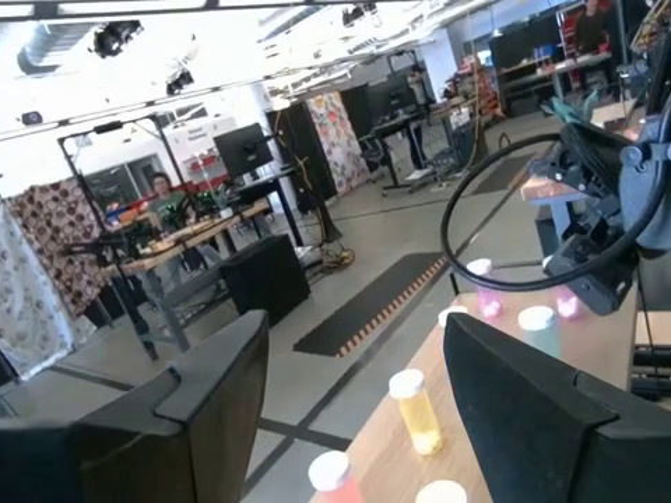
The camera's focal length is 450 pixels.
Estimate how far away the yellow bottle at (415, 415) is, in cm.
34.5
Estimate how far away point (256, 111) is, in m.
5.226
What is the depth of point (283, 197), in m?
4.313
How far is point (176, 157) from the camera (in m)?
4.779
